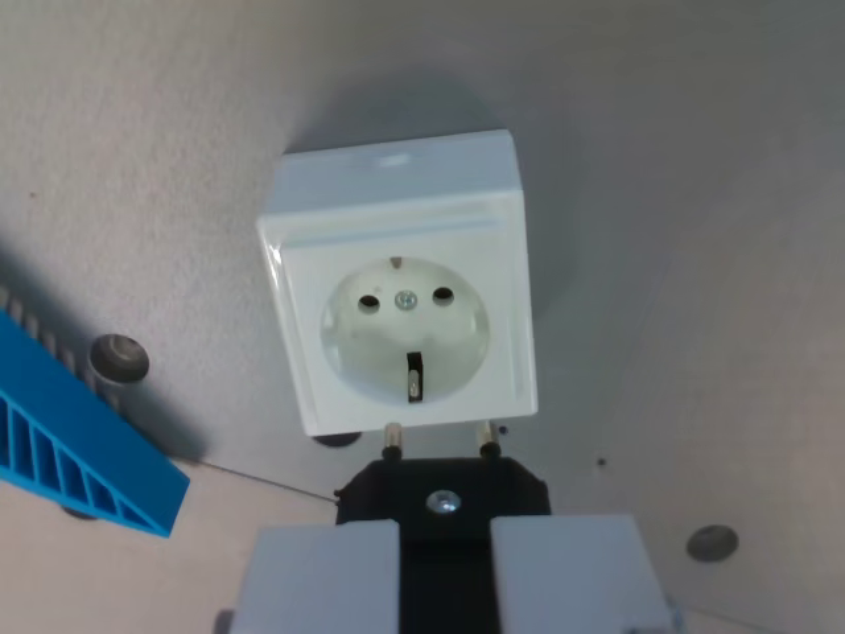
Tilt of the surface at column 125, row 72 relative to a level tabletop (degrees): 0
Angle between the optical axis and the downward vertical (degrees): 29
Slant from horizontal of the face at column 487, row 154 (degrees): 90
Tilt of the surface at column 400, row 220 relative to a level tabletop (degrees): 22
